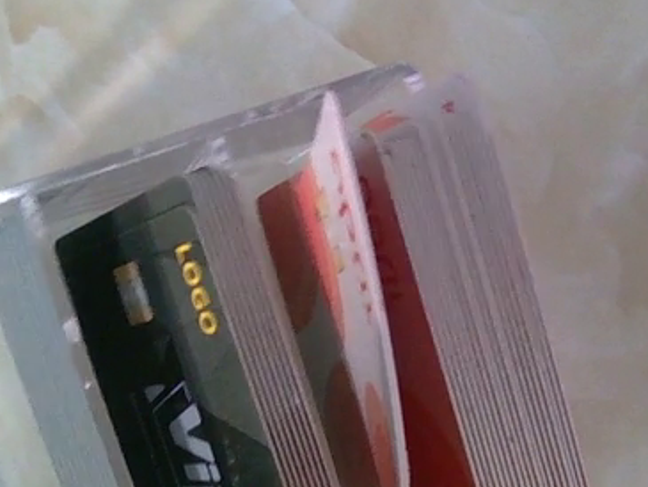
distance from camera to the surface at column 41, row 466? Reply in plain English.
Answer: 170 millimetres or so.
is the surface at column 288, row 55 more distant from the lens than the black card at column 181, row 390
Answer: yep
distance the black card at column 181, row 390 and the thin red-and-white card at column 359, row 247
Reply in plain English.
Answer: Straight line: 44 millimetres.
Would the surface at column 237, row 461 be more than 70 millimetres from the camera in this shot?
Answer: yep
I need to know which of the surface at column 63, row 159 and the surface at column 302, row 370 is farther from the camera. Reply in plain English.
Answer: The surface at column 63, row 159 is further.
